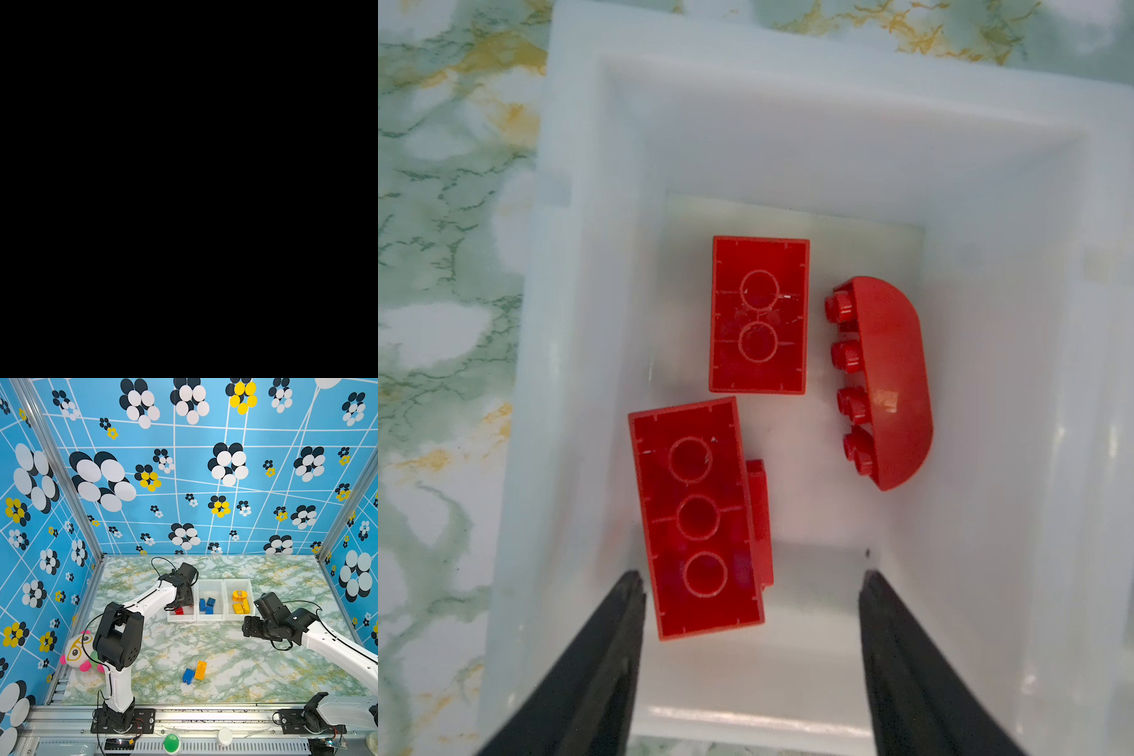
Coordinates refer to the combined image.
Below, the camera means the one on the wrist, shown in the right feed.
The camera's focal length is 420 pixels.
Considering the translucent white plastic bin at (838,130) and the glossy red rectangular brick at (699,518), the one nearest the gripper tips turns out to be the glossy red rectangular brick.
